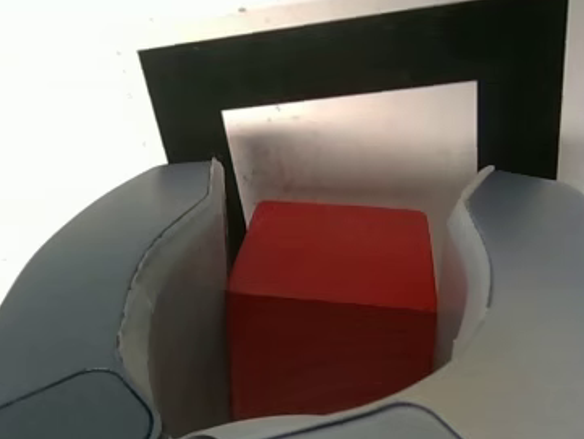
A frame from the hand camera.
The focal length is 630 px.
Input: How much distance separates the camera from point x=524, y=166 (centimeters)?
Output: Around 16.0cm.
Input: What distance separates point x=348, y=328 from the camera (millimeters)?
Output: Point x=348, y=328 sits about 121mm away.
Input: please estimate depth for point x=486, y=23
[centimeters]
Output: Point x=486, y=23 sits about 14.3cm away.
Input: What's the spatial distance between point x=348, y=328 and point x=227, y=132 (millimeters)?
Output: Best guess: 67mm.
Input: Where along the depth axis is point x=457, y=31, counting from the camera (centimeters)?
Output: Its depth is about 14.5cm.
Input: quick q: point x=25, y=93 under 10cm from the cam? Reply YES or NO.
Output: NO
